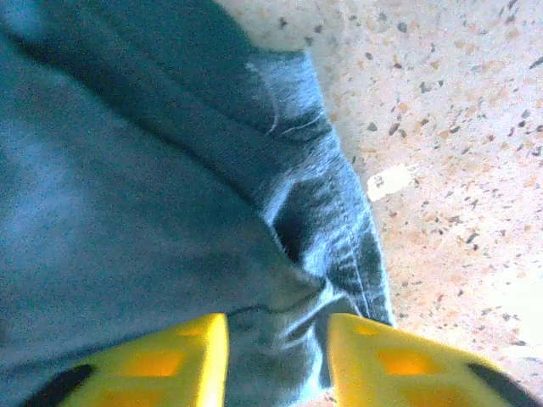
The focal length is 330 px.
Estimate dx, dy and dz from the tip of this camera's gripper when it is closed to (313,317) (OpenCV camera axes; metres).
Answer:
(0.012, 0.003, 0.020)

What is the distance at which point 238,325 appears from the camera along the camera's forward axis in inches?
4.52

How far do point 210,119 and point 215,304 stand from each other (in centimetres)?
6.0

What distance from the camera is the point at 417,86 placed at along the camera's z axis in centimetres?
8.4

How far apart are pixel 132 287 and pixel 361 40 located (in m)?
0.10

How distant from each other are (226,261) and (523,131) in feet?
0.30

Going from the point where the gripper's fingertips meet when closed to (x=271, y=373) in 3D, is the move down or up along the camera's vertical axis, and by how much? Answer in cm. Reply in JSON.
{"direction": "down", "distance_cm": 2.8}

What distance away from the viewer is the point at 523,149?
91mm

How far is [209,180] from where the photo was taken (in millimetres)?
91

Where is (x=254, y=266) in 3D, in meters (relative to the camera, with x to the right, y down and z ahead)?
(-0.006, 0.019, 0.104)

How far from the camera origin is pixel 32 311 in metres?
0.11

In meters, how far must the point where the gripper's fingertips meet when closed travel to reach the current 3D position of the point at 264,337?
0.03

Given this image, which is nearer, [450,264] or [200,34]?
[200,34]

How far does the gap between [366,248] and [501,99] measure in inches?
2.11

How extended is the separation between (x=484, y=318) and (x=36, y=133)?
0.500 ft

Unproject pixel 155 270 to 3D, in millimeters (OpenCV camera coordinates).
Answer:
(-36, 20, 102)

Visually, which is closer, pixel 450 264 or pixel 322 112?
pixel 322 112

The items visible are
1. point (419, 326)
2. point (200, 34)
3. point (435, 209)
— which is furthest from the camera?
point (419, 326)

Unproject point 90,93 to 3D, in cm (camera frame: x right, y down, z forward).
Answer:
(-4.5, -2.8, 8.1)

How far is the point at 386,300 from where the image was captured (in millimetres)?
113

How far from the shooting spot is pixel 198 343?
0.238ft

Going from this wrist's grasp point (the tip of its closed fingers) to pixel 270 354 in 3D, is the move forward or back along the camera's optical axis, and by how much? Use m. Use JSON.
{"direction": "forward", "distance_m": 0.027}

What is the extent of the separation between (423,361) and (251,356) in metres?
0.07

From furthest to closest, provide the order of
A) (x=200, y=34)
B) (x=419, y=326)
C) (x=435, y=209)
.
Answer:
(x=419, y=326), (x=435, y=209), (x=200, y=34)

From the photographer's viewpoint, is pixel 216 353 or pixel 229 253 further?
pixel 229 253

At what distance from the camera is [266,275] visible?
0.10 m

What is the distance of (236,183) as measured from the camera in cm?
9.2
